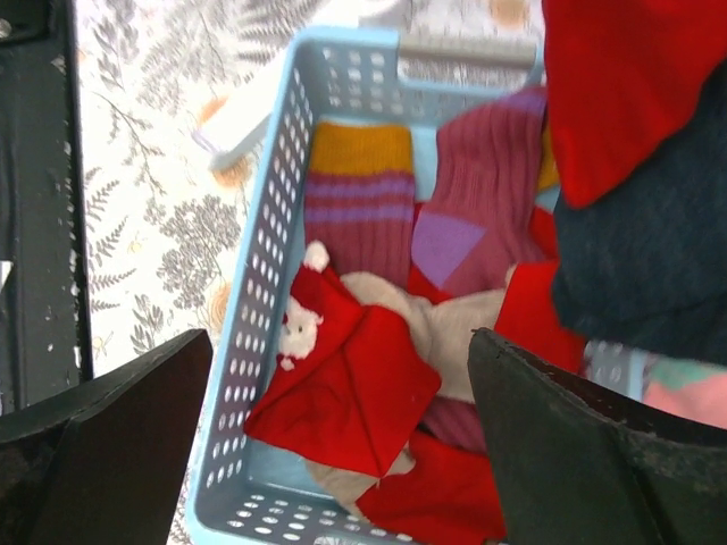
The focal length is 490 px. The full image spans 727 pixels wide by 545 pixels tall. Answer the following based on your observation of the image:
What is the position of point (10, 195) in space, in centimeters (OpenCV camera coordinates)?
(-27.2, -5.9, 36.3)

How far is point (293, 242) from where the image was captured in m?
0.34

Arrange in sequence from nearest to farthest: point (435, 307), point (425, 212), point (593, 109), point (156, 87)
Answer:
point (593, 109) → point (435, 307) → point (425, 212) → point (156, 87)

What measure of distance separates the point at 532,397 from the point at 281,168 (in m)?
0.23

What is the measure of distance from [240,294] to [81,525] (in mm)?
187

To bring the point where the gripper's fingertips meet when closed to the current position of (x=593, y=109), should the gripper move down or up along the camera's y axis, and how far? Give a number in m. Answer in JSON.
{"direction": "up", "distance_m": 0.084}

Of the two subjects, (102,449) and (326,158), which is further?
(326,158)

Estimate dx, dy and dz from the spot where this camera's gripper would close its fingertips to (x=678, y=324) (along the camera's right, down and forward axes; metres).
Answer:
(0.132, 0.000, 0.049)

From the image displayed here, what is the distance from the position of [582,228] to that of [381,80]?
0.517 feet

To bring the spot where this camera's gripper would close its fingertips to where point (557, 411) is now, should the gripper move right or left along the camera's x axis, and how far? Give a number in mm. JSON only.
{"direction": "right", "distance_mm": 44}

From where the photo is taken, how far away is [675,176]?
18.4 cm

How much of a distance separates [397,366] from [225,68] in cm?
27.0

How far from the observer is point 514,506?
4.51 inches

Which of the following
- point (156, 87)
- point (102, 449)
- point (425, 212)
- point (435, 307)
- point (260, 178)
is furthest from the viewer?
point (156, 87)

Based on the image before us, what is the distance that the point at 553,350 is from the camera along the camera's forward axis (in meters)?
0.28

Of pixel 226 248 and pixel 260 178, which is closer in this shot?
pixel 260 178

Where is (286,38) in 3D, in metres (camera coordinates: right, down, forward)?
(-0.061, -0.187, 0.389)

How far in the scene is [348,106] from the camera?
349 millimetres

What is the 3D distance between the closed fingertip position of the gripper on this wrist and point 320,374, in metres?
0.15

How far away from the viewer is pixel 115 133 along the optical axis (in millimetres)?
374

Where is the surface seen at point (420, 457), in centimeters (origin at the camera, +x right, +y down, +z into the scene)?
(3.3, 10.8, 28.8)

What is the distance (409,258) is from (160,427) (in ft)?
0.77

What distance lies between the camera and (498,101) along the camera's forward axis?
312mm

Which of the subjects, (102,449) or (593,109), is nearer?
(102,449)

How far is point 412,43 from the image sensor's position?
29.0 cm

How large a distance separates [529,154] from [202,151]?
235 millimetres

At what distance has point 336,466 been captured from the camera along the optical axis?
278 mm
